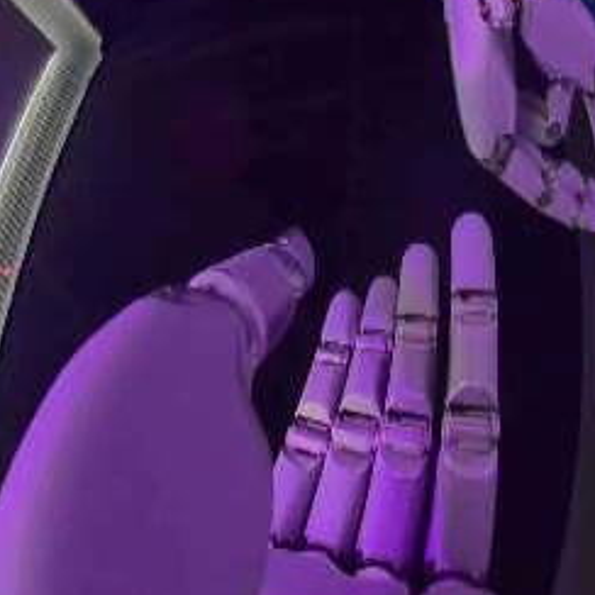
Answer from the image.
> Compute the norm of the vector from the point at (37, 264) to the point at (15, 223). Answer in cm. Reply in plain English.
The distance from the point at (37, 264) to the point at (15, 223) is 19.9 centimetres.
> Measured from the camera, is the point at (125, 108) farther than the point at (301, 154)? True or false?
true
> I'm trying to figure out how much farther back the point at (403, 3) is than the point at (391, 154). Any idea? Answer in cm. Reply in plain English.
Measured from the camera, the point at (403, 3) sits behind the point at (391, 154) by 14.7 centimetres.
> Taking depth into account, what's the distance between the point at (391, 154) and the point at (406, 52)? Answer in cm. Reply in plain English.
Taking depth into account, the point at (391, 154) and the point at (406, 52) are 29.3 centimetres apart.
> What distance is the point at (406, 52) from the camera at? Answer in cm. Reply in plain English.
The distance from the camera to the point at (406, 52) is 78.7 centimetres.
> If I'm looking through this camera, how far away is the point at (15, 223)? Answer in cm. Reply in plain English.
The estimated depth of the point at (15, 223) from the camera is 93.8 centimetres.
